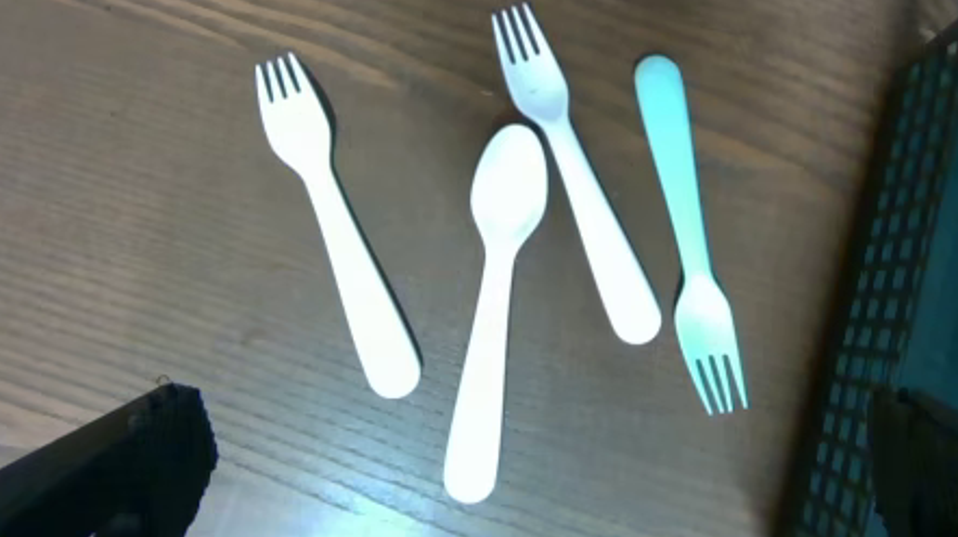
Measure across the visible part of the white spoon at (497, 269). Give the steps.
True size ~ 16.2 cm
Edge pixels: (465, 500), (518, 125)
Size in the image = sqrt((518 - 465)**2 + (500 - 125)**2) = 379 px
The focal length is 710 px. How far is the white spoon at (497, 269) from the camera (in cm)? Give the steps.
Depth = focal length * true size / size in the image = 710 * 16.2 / 379 = 30.3 cm
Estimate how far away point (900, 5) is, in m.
0.347
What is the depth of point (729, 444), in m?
0.307
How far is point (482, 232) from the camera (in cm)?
31.3
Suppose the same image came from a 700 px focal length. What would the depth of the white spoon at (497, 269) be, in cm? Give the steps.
Depth = focal length * true size / size in the image = 700 * 16.2 / 379 = 29.9 cm
